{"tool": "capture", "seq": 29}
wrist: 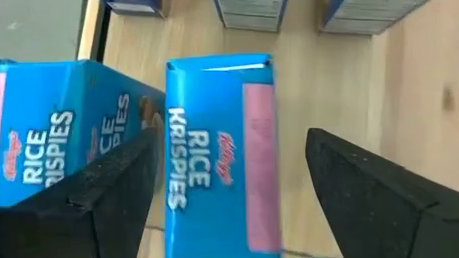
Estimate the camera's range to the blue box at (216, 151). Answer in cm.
10.7 centimetres.
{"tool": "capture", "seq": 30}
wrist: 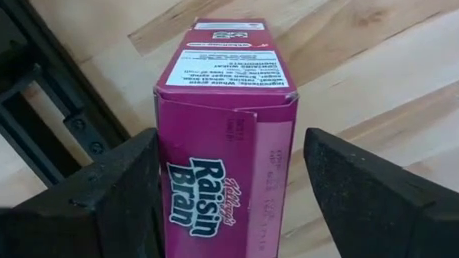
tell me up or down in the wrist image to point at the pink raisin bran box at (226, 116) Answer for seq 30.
Up.
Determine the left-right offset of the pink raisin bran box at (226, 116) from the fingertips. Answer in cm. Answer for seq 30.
0.4 centimetres left.
